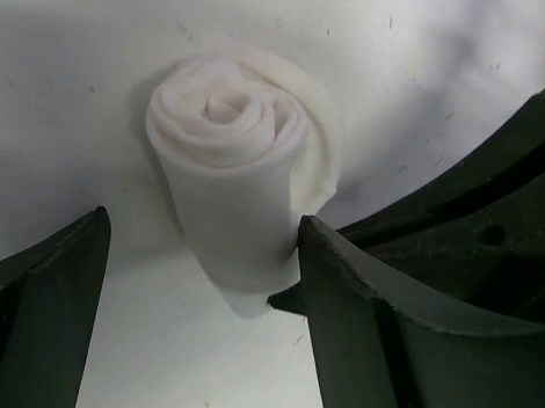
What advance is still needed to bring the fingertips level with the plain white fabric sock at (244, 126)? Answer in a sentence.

Along the tool axis, the plain white fabric sock at (244, 126) sits beyond the tool tip by 1.5cm.

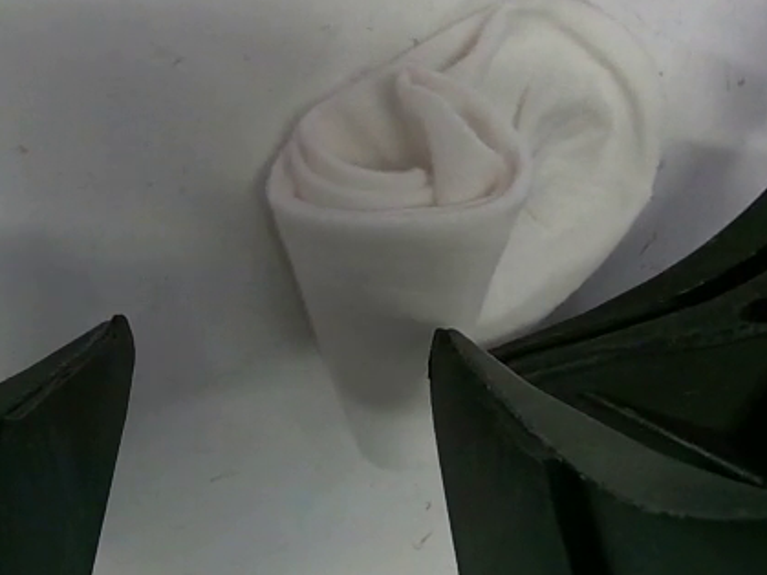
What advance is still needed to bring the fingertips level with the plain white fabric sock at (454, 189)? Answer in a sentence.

Along the tool axis, the plain white fabric sock at (454, 189) sits beyond the tool tip by 3.3cm.

